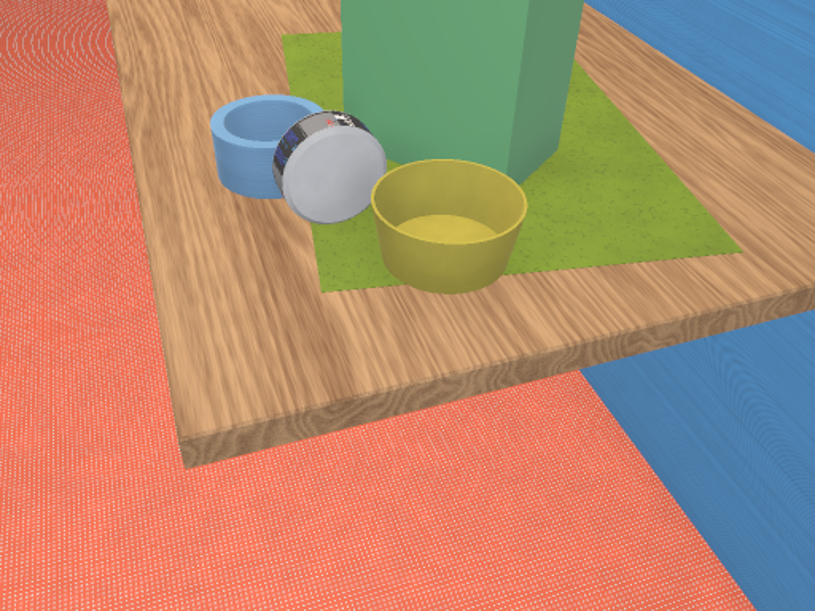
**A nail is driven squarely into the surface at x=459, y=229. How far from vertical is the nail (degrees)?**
0°

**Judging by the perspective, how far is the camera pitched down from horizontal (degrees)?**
41°

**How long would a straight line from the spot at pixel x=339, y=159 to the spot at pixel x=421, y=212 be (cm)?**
8.2 cm

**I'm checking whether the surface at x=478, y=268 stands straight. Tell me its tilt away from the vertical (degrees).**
10°

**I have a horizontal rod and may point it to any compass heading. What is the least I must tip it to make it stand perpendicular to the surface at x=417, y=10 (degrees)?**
0°

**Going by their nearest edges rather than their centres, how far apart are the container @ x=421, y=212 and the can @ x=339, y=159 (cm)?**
1.3 cm

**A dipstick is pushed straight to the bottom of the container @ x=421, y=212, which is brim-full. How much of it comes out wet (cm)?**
4.5 cm

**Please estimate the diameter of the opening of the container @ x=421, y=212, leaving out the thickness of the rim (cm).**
10.9 cm

